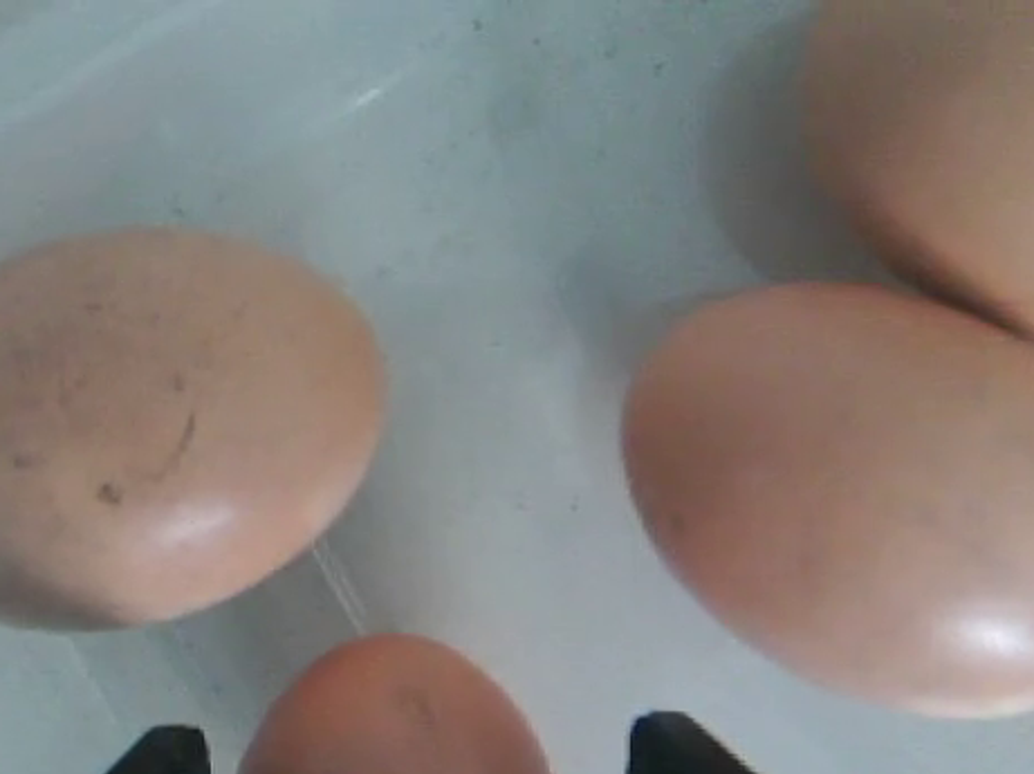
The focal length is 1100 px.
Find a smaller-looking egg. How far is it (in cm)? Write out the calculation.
Location: (871, 476)
Endpoints: (873, 288), (873, 698)
Apparent size = 698 - 288 = 410 px
True size ~ 4.3 cm
Depth = focal length * true size / apparent size = 1100 * 4.3 / 410 = 11.5 cm
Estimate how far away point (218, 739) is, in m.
0.162
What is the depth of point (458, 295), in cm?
15.0
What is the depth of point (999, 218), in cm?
11.0
